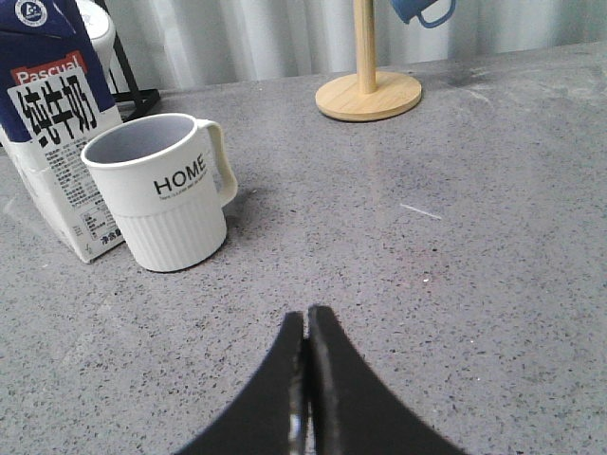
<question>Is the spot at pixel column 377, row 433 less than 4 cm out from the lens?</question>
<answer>Nope</answer>
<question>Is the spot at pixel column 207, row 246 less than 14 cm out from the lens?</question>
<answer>Nope</answer>
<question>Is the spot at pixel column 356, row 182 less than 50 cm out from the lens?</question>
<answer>Yep</answer>
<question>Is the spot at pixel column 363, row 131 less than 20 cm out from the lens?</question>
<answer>Nope</answer>
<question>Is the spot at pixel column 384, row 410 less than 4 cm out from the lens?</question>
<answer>Nope</answer>
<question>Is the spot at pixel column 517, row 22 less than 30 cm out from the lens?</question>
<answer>Nope</answer>
